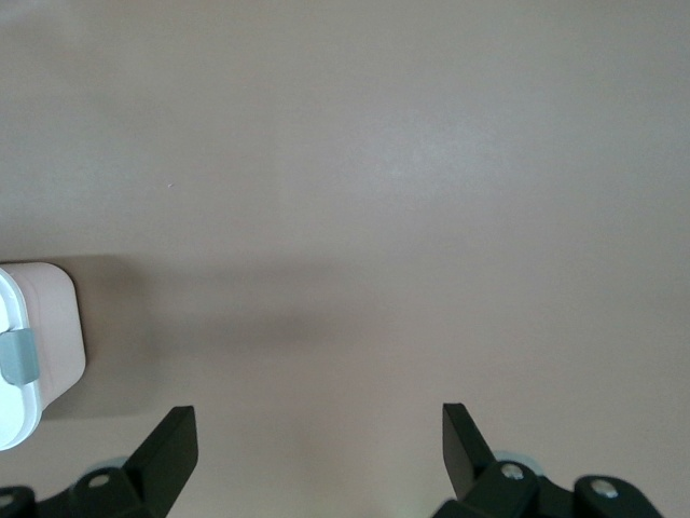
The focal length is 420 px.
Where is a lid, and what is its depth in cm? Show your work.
Position in the image: (19, 394)
Edge pixels: (21, 292), (21, 441)
Size in the image = 441 - 292 = 149 px
Actual size: about 18.3 cm
Depth = focal length * actual size / size in the image = 420 * 18.3 / 149 = 51.6 cm
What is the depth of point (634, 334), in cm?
62.2
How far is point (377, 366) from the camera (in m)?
0.639
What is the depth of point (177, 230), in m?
0.614
